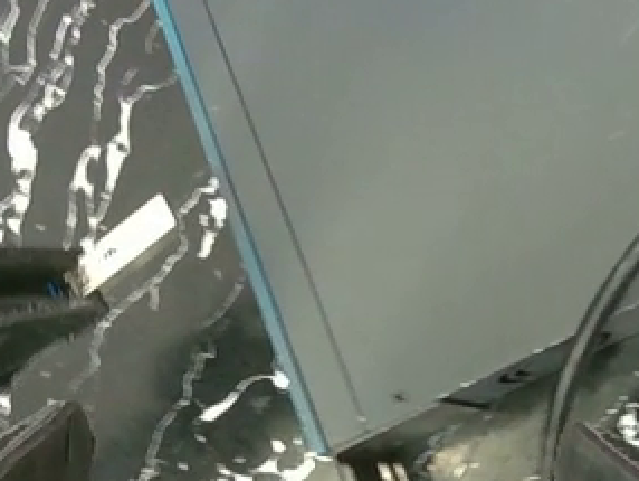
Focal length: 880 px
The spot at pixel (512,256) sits 262mm from the camera.
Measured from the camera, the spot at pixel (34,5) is 453mm away.
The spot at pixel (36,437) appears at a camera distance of 125mm.
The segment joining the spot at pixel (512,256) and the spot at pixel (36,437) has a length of 170mm.
